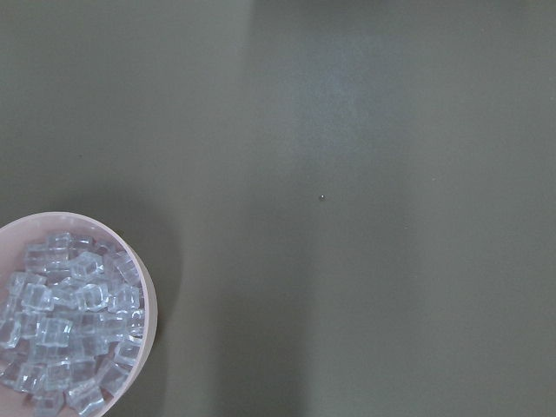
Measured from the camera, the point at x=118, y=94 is 510 mm away.
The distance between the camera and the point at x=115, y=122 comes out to 501 mm.
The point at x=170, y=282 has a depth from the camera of 449 mm.
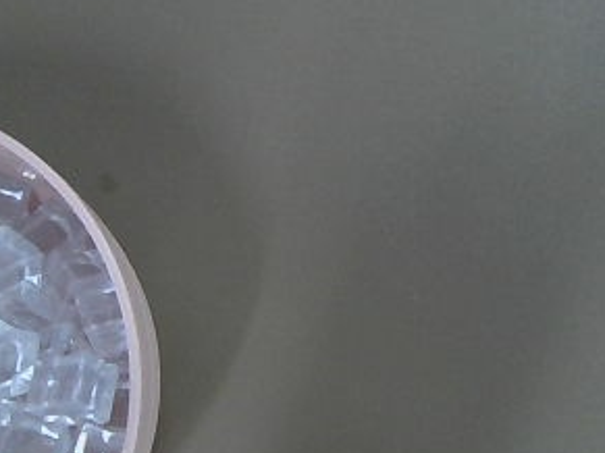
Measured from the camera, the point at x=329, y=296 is 403 mm away.
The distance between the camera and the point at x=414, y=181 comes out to 401 mm.
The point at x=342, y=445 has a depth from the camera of 394 mm.
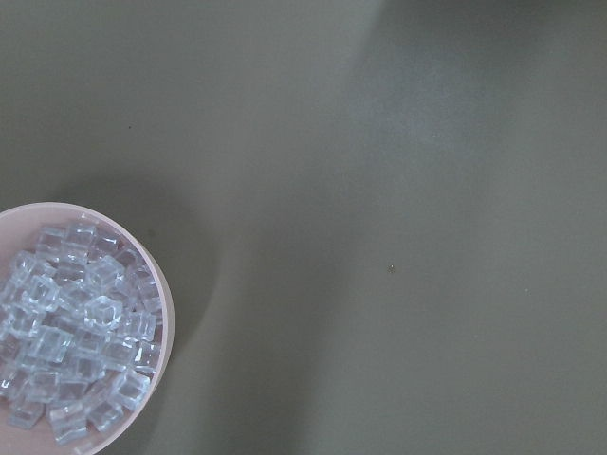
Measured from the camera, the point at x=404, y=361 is 404 mm away.
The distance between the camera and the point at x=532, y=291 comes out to 406 mm.
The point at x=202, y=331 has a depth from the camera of 419 mm.
